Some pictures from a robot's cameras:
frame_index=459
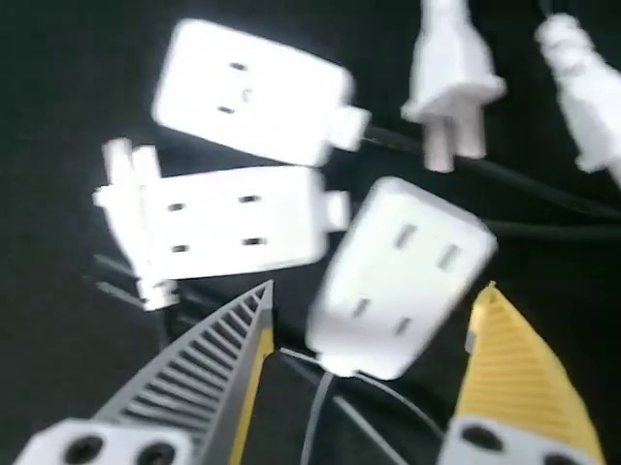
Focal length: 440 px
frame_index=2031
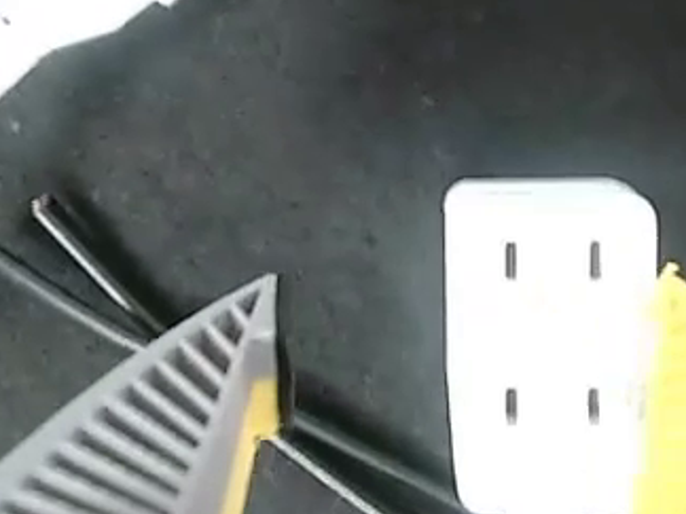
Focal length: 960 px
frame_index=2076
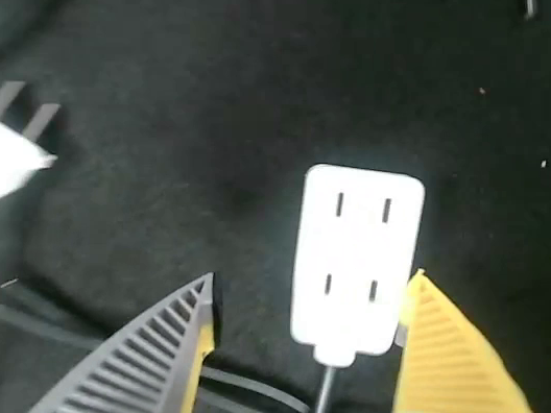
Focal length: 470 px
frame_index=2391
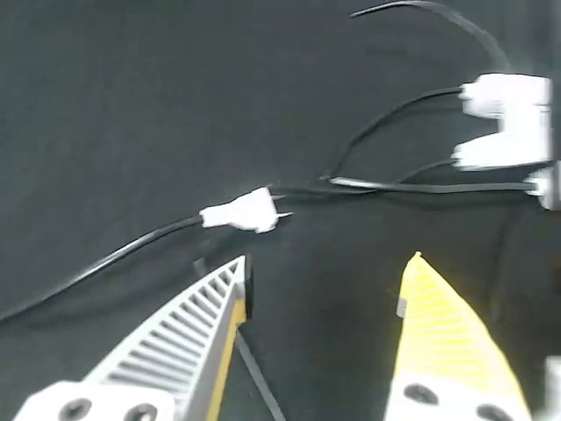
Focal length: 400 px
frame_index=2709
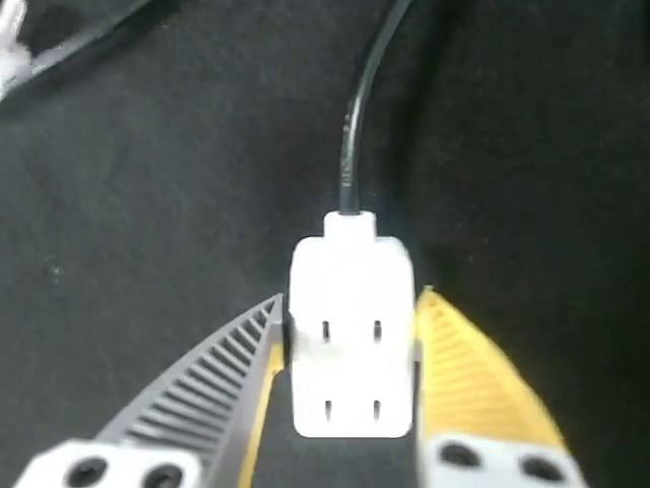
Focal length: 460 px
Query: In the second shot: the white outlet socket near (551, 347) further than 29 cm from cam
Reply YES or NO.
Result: NO
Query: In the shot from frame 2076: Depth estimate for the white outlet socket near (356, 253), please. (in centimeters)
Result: 12.2 cm
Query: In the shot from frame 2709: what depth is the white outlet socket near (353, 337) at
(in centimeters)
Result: 10.6 cm
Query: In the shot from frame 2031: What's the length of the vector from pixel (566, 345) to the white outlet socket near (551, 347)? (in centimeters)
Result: 0.2 cm
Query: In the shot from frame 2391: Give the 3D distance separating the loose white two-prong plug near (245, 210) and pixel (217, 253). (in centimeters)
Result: 3.0 cm
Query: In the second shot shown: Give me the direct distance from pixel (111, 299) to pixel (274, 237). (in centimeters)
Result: 3.0 cm
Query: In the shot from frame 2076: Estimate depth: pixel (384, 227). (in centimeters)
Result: 11.9 cm
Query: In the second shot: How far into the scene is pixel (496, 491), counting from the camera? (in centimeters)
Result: 14.0 cm
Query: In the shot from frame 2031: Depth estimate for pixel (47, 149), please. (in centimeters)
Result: 15.7 cm
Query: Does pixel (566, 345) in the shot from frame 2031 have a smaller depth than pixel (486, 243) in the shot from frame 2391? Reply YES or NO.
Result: YES
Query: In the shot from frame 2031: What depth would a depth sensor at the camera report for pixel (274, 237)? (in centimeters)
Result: 15.8 cm
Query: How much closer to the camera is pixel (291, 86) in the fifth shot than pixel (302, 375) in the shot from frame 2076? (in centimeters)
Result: 2.9 cm
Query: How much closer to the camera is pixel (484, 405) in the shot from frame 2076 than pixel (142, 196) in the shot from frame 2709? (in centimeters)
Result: 5.1 cm
